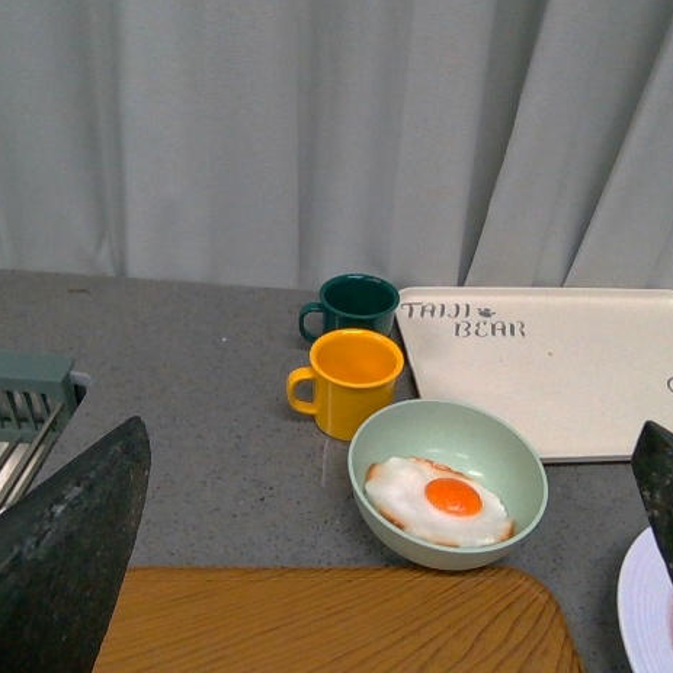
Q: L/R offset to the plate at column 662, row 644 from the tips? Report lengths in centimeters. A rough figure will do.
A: right: 18 centimeters
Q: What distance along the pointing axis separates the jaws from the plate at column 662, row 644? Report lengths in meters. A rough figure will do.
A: 0.12 meters
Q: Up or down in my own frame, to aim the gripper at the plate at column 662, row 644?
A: down
